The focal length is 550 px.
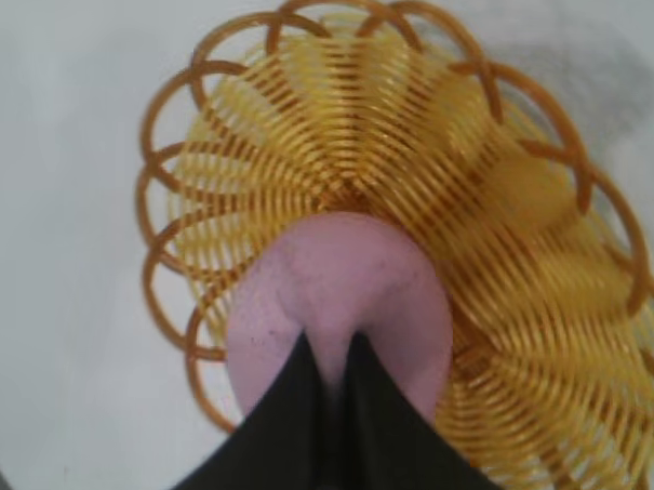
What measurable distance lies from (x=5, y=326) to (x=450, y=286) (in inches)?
7.08

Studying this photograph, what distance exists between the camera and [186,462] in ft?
0.680

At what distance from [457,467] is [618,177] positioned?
0.340ft

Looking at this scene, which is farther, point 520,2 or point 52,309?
point 52,309

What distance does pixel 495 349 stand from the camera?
155 millimetres

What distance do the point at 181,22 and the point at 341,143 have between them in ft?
0.225

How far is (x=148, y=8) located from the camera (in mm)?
182

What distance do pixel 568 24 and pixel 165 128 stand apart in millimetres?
124

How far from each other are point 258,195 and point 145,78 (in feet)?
0.199

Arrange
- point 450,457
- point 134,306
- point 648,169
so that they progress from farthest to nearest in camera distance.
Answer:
point 134,306, point 648,169, point 450,457

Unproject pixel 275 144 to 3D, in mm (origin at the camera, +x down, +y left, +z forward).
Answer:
(-30, 15, 163)

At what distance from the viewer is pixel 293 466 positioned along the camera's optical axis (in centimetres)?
7.4

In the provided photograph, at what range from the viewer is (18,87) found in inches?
8.21

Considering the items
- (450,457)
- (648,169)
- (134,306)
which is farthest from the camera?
(134,306)

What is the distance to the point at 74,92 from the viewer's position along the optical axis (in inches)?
7.83

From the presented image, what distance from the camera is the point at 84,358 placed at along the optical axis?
217 millimetres

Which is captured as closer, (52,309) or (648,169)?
(648,169)

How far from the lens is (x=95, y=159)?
199mm

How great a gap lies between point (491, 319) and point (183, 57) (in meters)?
0.126

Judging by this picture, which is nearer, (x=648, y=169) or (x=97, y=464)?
(x=648, y=169)

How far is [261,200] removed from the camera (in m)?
0.167

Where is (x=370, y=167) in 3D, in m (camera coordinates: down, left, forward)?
(-0.023, -0.013, 0.160)

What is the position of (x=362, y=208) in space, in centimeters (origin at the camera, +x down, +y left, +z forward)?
(-1.1, -1.1, 16.4)
